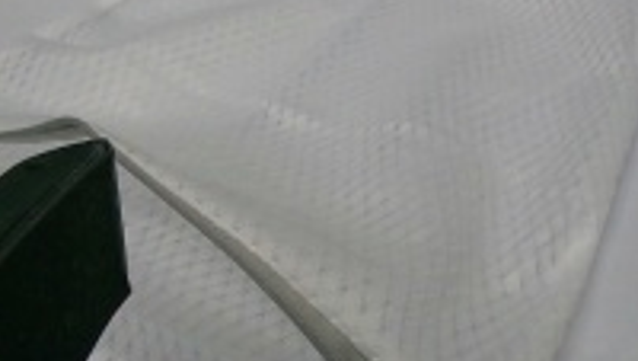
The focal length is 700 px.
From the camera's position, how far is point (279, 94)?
297mm

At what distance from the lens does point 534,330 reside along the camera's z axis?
203mm

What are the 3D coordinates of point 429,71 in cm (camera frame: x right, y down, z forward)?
(4.9, -4.8, 30.1)

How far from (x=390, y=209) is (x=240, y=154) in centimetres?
6.5

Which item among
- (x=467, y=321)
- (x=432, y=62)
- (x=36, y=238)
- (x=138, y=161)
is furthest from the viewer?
(x=432, y=62)

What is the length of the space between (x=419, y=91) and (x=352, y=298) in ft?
0.364

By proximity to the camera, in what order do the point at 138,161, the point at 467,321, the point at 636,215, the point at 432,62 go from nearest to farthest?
the point at 467,321 → the point at 636,215 → the point at 138,161 → the point at 432,62

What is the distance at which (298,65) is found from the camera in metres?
0.310

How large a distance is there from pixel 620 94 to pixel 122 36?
232 mm

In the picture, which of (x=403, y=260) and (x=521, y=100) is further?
(x=521, y=100)

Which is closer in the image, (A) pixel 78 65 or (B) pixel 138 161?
(B) pixel 138 161

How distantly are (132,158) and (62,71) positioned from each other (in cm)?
8.1

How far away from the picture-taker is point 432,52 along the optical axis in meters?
0.311

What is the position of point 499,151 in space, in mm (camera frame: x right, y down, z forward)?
(69, -11, 260)

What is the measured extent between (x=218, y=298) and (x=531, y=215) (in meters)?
0.108

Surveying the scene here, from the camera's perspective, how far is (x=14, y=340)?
0.232 ft

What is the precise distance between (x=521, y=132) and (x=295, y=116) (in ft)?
0.298

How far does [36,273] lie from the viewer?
0.075m

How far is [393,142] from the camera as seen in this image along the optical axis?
268 millimetres

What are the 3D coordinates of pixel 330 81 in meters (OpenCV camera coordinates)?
(0.005, -0.043, 0.300)

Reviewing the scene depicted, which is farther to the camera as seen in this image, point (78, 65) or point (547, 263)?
point (78, 65)

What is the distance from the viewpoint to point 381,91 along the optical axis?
293 mm

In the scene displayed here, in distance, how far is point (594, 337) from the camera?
20.0 centimetres
